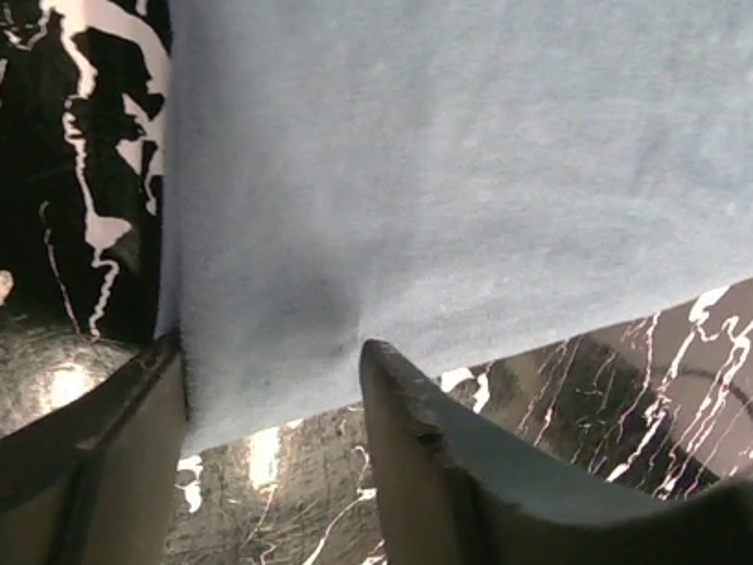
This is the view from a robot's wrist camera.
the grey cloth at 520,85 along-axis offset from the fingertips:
3.8 cm
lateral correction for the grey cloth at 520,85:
Right
